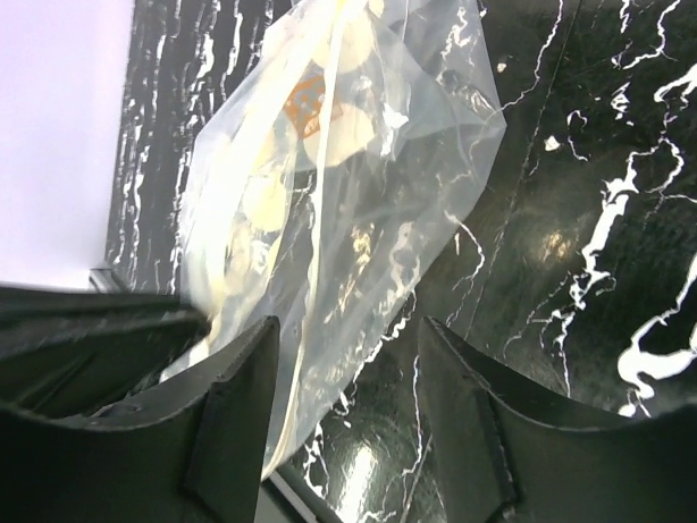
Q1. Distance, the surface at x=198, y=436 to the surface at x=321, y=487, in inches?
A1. 10.5 inches

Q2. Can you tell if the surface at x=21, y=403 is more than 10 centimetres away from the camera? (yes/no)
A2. yes

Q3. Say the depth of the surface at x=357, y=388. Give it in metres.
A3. 0.283 metres

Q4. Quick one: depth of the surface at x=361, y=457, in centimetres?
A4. 27.9 centimetres

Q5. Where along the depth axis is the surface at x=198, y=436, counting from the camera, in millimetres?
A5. 71 millimetres

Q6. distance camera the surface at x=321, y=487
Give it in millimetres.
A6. 305 millimetres

